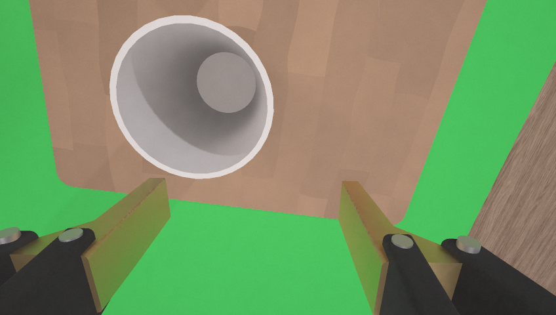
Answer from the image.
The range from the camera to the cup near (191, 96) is 208 mm.
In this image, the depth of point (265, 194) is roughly 264 mm.
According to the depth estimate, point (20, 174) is 253 mm from the camera.
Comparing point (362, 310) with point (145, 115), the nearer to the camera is point (145, 115).
